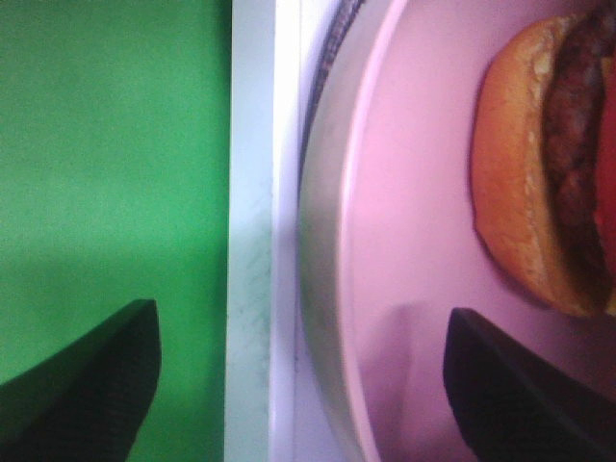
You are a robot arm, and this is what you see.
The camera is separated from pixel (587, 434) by 73 millimetres.
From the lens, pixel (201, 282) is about 169 millimetres away.
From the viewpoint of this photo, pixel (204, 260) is 169 millimetres away.
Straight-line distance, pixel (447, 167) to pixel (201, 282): 92 millimetres.
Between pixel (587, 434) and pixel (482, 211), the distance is 94 millimetres.
